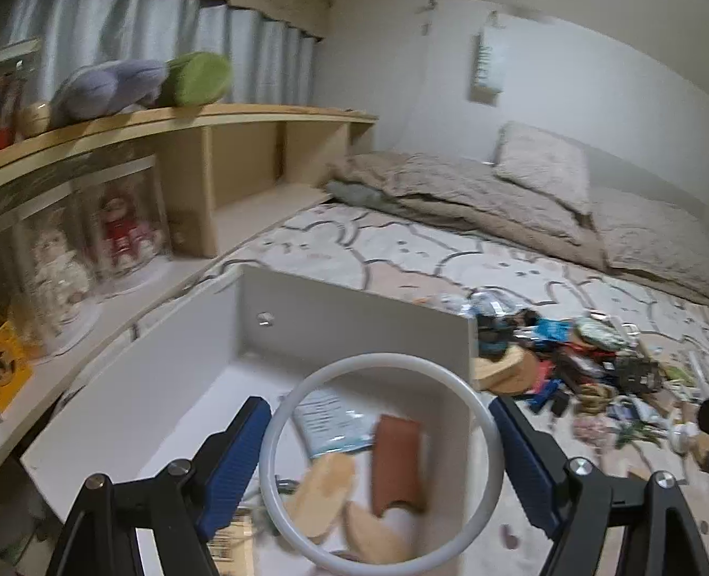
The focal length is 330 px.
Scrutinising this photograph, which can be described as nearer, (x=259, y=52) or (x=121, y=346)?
(x=121, y=346)

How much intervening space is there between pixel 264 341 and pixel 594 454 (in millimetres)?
446

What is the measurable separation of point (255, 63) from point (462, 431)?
120.5 cm

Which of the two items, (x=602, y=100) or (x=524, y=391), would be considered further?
(x=602, y=100)

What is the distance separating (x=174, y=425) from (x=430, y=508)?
0.257 m

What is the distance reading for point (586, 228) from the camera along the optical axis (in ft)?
3.153

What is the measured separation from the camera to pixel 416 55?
1.119 metres

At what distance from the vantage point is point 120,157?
1.263 ft

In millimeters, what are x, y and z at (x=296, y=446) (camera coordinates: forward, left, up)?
(280, 57, -150)

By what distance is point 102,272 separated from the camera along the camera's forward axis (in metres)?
0.418

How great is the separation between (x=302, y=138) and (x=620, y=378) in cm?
117.8

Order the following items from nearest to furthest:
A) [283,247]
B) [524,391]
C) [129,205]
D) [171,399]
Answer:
1. [171,399]
2. [524,391]
3. [129,205]
4. [283,247]

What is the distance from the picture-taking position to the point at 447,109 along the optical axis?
119.5 centimetres

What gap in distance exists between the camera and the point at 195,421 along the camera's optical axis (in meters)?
0.287

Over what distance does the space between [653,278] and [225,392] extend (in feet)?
4.135

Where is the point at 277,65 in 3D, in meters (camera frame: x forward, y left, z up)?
(0.992, 0.300, 0.844)

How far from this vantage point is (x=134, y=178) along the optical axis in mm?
457

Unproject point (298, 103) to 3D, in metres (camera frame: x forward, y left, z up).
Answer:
(1.234, 0.250, 0.804)

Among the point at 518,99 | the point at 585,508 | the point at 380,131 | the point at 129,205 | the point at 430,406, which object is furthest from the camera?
the point at 380,131

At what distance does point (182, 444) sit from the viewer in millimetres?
259

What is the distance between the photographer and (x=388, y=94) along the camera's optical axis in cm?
124.2

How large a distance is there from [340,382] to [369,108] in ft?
4.306

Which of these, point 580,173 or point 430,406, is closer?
point 430,406
